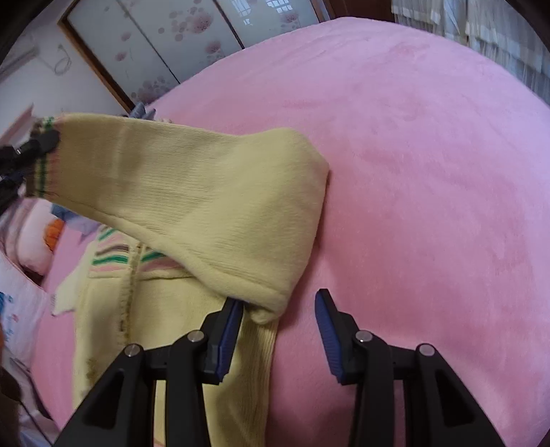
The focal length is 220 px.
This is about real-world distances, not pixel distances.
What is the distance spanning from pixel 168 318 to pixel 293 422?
11.9 centimetres

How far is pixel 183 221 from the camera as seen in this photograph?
0.421 feet

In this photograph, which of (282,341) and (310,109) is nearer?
(282,341)

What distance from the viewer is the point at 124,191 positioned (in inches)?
4.96

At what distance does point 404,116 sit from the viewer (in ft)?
0.538

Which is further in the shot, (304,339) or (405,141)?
(405,141)

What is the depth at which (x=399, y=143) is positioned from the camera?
150 mm

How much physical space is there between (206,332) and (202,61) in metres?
2.217

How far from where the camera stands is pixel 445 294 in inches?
3.42

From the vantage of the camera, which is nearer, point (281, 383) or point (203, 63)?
point (281, 383)

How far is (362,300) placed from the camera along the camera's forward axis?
10.8 cm

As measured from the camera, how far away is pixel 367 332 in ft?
0.245

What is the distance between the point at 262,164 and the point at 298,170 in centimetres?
2.2

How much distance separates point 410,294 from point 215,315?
3.99 inches

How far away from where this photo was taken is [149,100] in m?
1.800

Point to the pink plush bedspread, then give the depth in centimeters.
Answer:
(421, 169), 12.9 centimeters

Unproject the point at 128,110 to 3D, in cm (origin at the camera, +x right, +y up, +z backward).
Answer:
(-161.7, 127.9, -178.6)

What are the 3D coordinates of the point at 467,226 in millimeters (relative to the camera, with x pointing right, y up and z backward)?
(117, 0, -95)

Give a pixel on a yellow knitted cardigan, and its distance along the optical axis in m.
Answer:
(142, 323), 0.155 m
